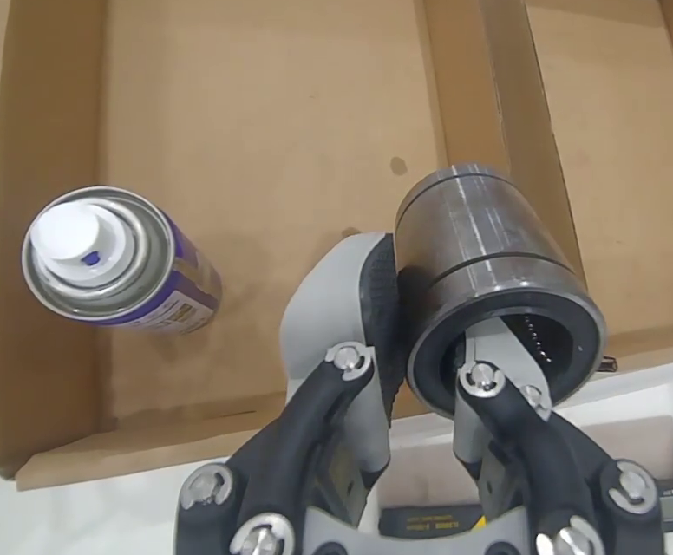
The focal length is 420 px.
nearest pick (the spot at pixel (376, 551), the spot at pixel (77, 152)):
The spot at pixel (376, 551).
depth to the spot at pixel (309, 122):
260 mm.
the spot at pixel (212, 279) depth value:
206 mm.
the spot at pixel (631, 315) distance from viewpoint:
264 mm.
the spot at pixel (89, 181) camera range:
231 mm.
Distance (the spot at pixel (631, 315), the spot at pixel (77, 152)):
350 mm.
